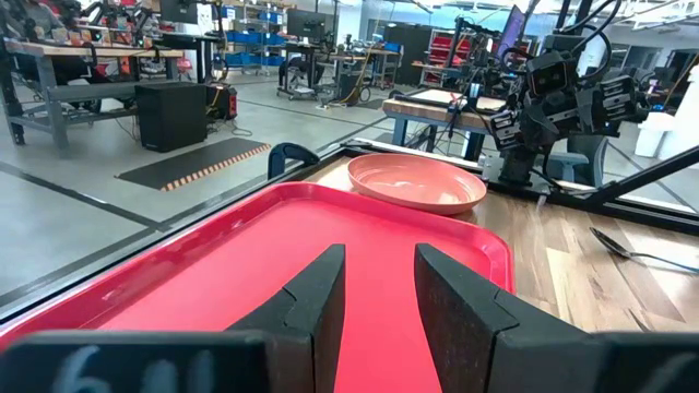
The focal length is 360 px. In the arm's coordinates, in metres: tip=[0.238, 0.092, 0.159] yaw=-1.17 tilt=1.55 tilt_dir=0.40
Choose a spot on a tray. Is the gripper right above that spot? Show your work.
Tray: pixel (200, 280)
Where the gripper would land: below the image
Error right in the image ≈ -0.149 m
Error up in the image ≈ 0.205 m
Image right, in the arm's axes = (cos(yaw), sin(yaw)) = (cos(-1.17), sin(-1.17)) = (0.390, -0.921)
Image up, in the arm's axes = (-sin(yaw), cos(yaw)) = (0.921, 0.390)
Move = error right · image right + error up · image up = -0.149 · (0.390, -0.921) + 0.205 · (0.921, 0.390) = (0.131, 0.217) m
Goal = tip + move = (0.238, 0.092) + (0.131, 0.217) = (0.369, 0.309) m
Distance to move = √(0.131² + 0.217²) = 0.253 m
Lined up (within 0.02 m)? 0.253 ≥ 0.02, so no
